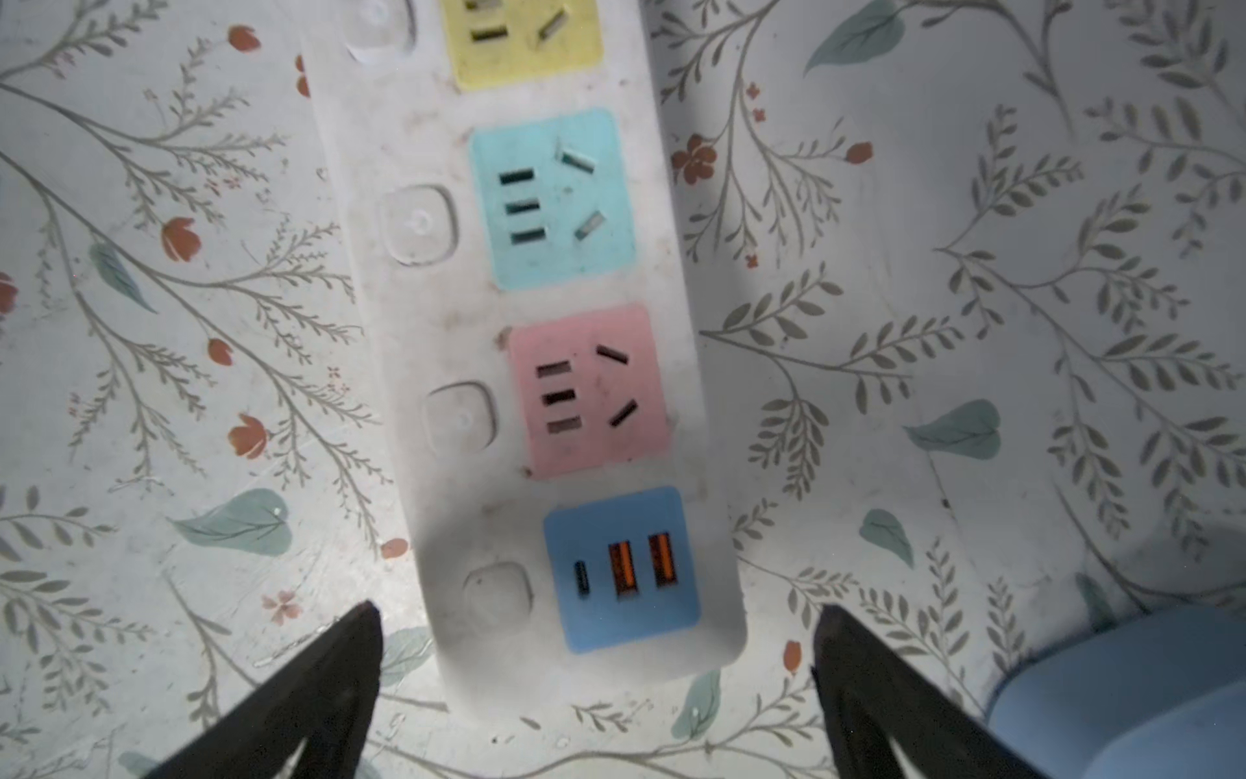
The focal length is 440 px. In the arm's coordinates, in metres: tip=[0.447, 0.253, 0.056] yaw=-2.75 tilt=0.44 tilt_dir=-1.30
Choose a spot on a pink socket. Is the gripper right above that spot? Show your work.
Pink socket: pixel (589, 391)
Spot straight below the gripper: (592, 595)
Offset right in the image ≈ 0.000 m
Offset up in the image ≈ 0.048 m
Image right, in the arm's axes = (cos(yaw), sin(yaw)) = (cos(-2.75), sin(-2.75)) = (-0.924, -0.382)
Image up, in the arm's axes = (-sin(yaw), cos(yaw)) = (0.382, -0.924)
Move = offset right × image right + offset up × image up = 0.000 × (-0.924, -0.382) + 0.048 × (0.382, -0.924) = (0.018, -0.044) m
New position = tip + move = (0.447, 0.253) + (0.018, -0.044) = (0.465, 0.209) m
Length of the move = √(0.018² + (-0.044)²) = 0.048 m
Lined up (within 0.02 m)? 0.048 ≥ 0.02, so no
